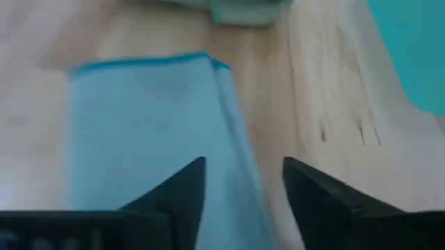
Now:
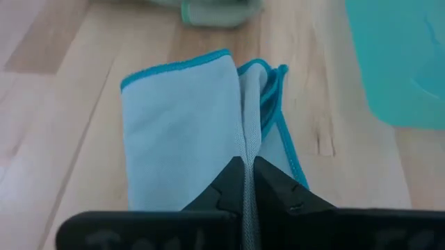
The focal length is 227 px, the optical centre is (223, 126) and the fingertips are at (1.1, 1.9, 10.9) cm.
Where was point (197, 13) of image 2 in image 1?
[229, 12]
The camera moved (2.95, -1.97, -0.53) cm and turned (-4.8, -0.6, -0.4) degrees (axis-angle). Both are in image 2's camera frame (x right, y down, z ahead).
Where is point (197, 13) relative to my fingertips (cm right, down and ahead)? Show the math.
In image 1: (229, 12)
Lens distortion: small
Without the rotation = (229, 12) rotated by (4.8, 0.6, 0.4) degrees = (233, -13)
Parallax in x = 233 - 197 = 36 px
Pixels from centre = 233 - 223 = 10 px
Depth = (focal length × move right - pixels from centre × move ahead) / parallax = (227 × 2.95 - 10 × (-0.53)) / 36 = (669.65 - (-5.3)) / 36 = 674.95 / 36 = 18.7 cm
Right of the camera = (x - centre x) × depth / focal length = (197 - 223) × 18.7 / 227 = -2.1 cm
Down from the camera = (y - centre y) × depth / focal length = (13 - 126) × 18.7 / 227 = -9.3 cm
Offset = (right, down, depth) - fingertips = (-2.1, -9.3, 18.7) - (1.1, 1.9, 10.9) = (-3.2, -11.2, 7.8) cm
Between the fingers? no
